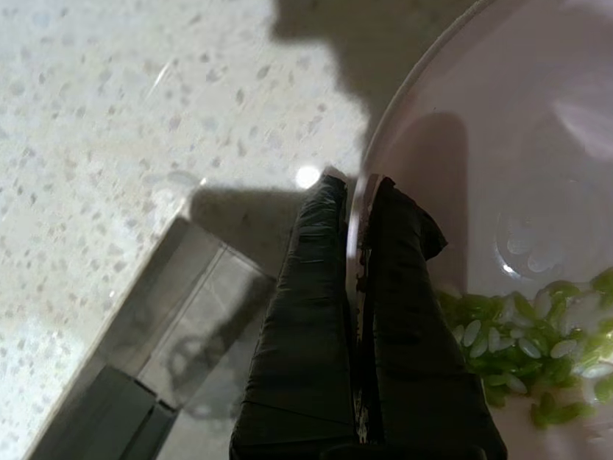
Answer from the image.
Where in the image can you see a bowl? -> column 565, row 136
